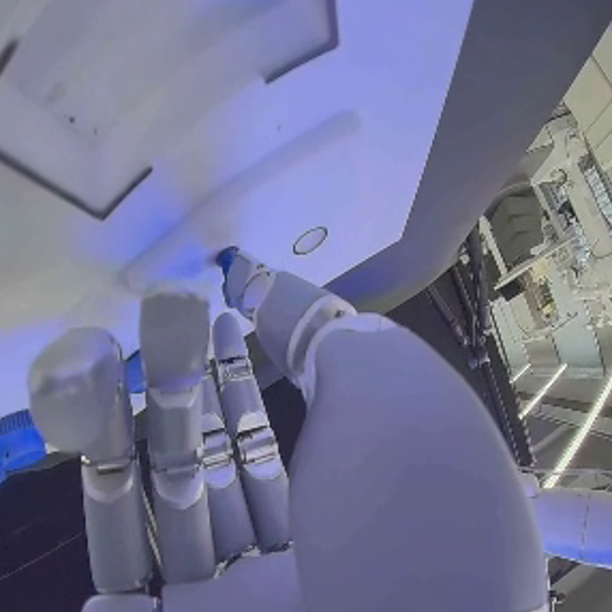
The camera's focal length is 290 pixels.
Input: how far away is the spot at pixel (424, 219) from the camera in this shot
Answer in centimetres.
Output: 26.4 centimetres.
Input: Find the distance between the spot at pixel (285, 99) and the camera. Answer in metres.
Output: 0.088 metres.
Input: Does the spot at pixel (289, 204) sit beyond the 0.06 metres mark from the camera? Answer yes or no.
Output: Yes.
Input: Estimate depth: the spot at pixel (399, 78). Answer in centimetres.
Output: 10.3 centimetres.
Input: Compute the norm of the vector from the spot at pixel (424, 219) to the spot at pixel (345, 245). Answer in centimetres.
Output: 10.0 centimetres.
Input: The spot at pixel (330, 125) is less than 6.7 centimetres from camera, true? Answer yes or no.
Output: No.
